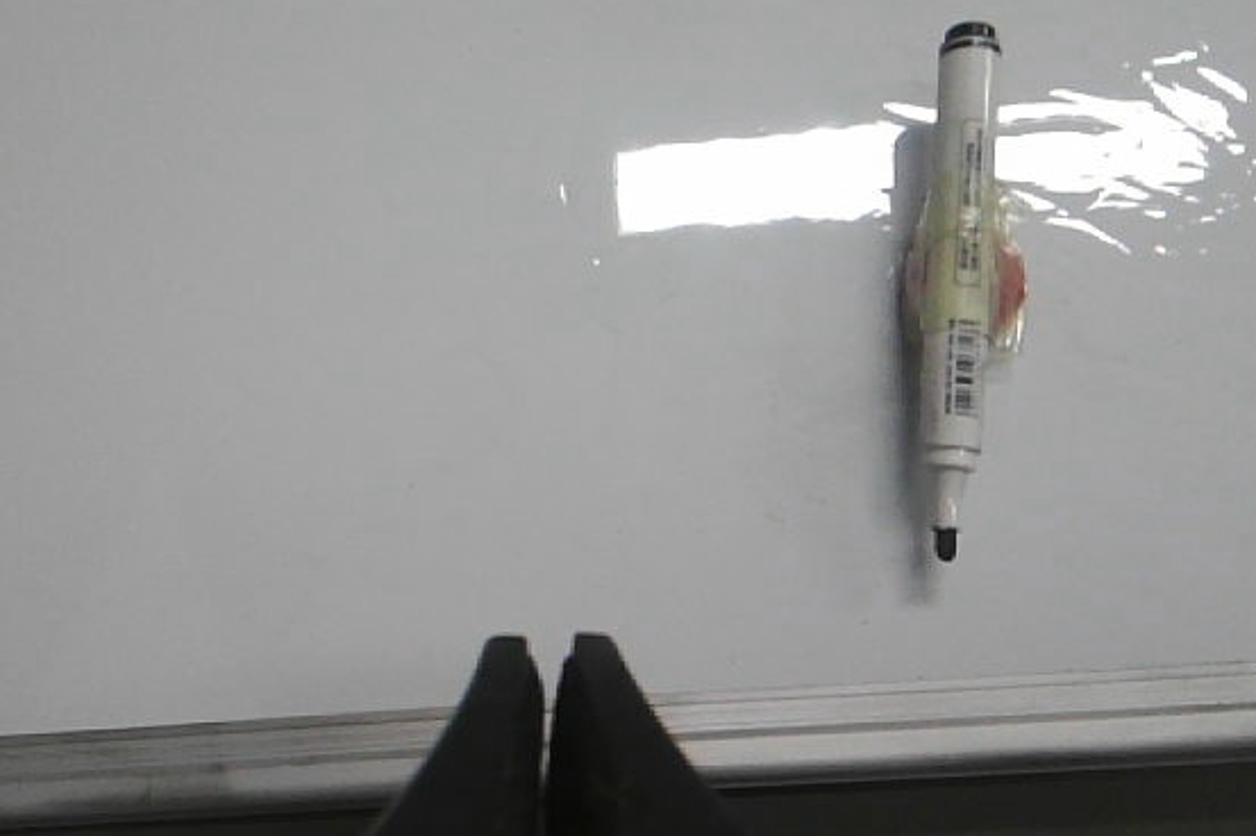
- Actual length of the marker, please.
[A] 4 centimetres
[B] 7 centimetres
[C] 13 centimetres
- C
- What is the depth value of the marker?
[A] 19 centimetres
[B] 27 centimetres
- B
